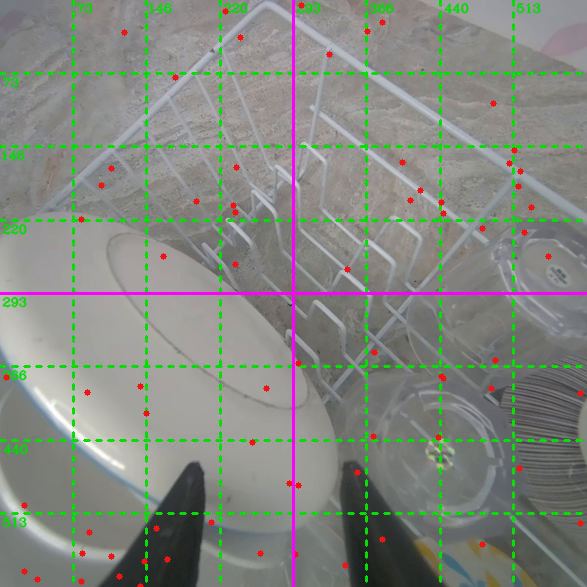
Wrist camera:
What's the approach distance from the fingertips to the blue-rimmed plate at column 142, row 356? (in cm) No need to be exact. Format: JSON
{"result_cm": 4}

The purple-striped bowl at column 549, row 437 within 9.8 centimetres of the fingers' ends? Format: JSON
{"result": false}

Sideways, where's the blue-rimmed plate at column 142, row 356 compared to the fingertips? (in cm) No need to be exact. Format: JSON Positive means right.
{"right_cm": -5}

